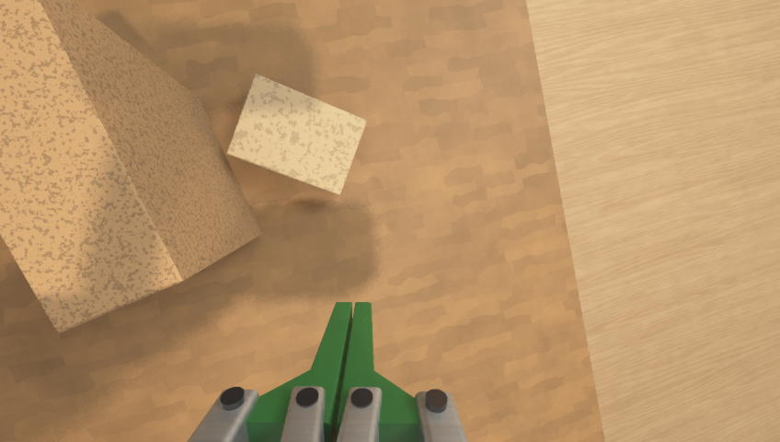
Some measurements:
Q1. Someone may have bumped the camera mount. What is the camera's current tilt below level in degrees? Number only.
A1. 79

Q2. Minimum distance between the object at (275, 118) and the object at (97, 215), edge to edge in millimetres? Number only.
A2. 7

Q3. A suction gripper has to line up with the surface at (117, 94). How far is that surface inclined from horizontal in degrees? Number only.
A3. 90

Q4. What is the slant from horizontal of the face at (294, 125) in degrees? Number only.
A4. 0

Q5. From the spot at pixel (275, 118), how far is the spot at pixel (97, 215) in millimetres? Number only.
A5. 150

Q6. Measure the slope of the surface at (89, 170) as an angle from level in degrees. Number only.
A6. 0

